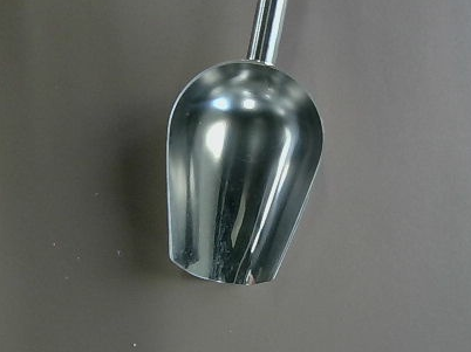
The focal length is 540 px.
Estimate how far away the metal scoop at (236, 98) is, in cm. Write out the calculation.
True size: about 8.1 cm
Endpoints: (177, 98), (311, 98)
Apparent size = 311 - 177 = 134 px
Distance = focal length * true size / apparent size = 540 * 8.1 / 134 = 32.6 cm
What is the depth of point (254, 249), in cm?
34.9
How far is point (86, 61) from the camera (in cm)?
36.7
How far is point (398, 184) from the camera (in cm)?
37.5
